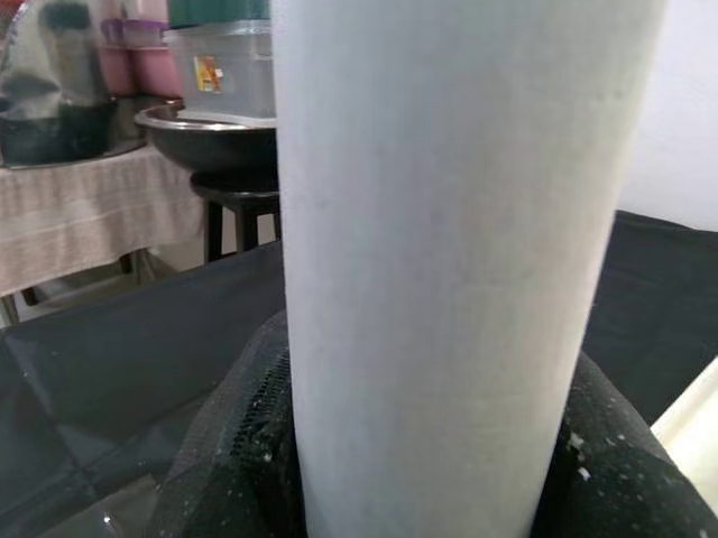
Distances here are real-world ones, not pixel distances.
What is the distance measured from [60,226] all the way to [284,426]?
89.6cm

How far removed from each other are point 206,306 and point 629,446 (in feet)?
1.108

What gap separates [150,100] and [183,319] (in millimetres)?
705

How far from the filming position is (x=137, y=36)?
839 millimetres

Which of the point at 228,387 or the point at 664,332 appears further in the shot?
the point at 664,332

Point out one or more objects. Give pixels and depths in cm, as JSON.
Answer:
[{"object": "leg", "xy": [449, 224], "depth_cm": 5.3}]

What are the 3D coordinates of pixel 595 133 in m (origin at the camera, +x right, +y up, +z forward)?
(0.027, 0.015, 0.051)

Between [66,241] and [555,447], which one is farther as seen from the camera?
[66,241]

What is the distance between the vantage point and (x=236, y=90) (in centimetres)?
68.2

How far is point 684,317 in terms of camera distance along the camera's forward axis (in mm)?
381

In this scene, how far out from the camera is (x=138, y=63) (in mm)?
864

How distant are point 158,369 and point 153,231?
69.1cm

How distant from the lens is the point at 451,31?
4.5 cm

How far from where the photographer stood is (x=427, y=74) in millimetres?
47

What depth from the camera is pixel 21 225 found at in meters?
0.748

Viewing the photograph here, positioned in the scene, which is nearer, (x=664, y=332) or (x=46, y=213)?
(x=664, y=332)

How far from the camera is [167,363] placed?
0.978ft

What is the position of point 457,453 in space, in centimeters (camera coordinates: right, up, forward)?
(1.2, -2.3, 5.4)
